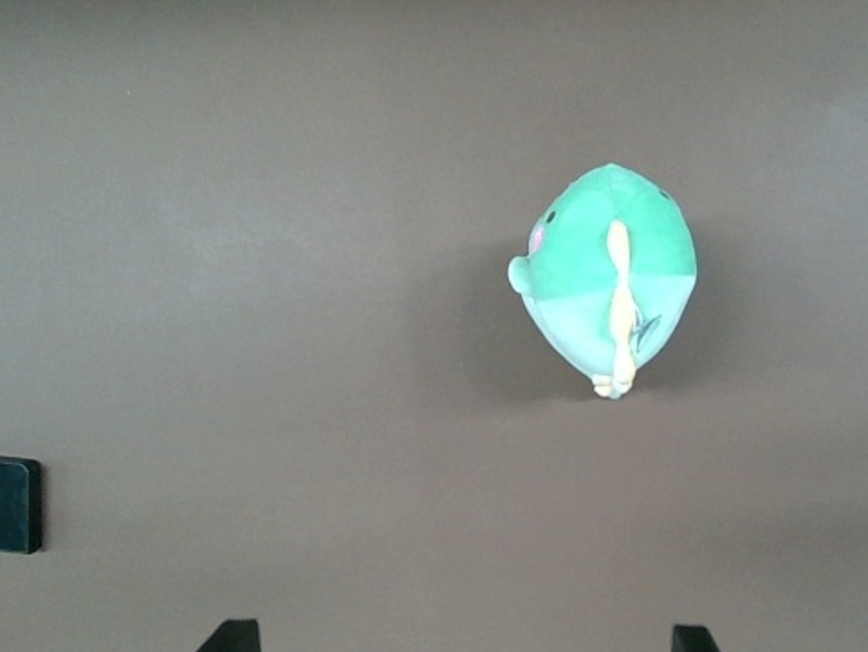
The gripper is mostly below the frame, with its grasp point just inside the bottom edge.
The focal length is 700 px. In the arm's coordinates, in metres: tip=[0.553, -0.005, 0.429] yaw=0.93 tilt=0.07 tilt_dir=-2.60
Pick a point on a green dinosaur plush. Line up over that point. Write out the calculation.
Green dinosaur plush: at (605, 280)
Spot straight below the gripper: (535, 412)
Error right in the image ≈ 0.048 m
Error up in the image ≈ 0.098 m
Image right, in the arm's axes = (cos(yaw), sin(yaw)) = (cos(0.93), sin(0.93)) = (0.598, 0.802)
Image up, in the arm's axes = (-sin(yaw), cos(yaw)) = (-0.802, 0.598)
Move = error right × image right + error up × image up = 0.048 × (0.598, 0.802) + 0.098 × (-0.802, 0.598) = (-0.050, 0.097) m
Goal = tip + move = (0.553, -0.005) + (-0.050, 0.097) = (0.503, 0.092) m
Length of the move = √((-0.050)² + 0.097²) = 0.109 m
Lined up already (within 0.02 m)? 0.109 ≥ 0.02, so no
